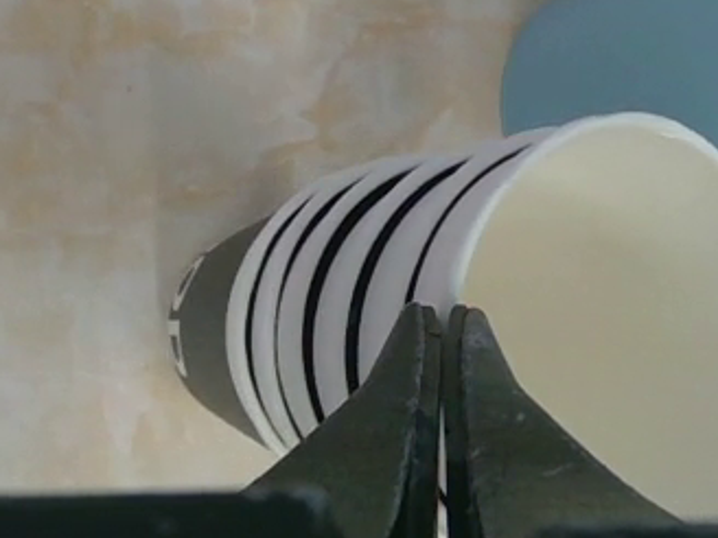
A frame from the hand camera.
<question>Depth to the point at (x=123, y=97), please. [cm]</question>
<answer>Roughly 32.5 cm.</answer>
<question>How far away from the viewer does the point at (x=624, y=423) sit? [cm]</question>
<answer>Roughly 20.5 cm.</answer>
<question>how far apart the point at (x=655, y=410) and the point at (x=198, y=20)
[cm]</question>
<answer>Roughly 21.3 cm.</answer>
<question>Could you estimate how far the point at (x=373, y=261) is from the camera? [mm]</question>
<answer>Roughly 172 mm.</answer>
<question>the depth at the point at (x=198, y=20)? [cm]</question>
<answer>Roughly 33.2 cm.</answer>
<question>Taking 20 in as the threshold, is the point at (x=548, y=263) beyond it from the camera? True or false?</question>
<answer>False.</answer>
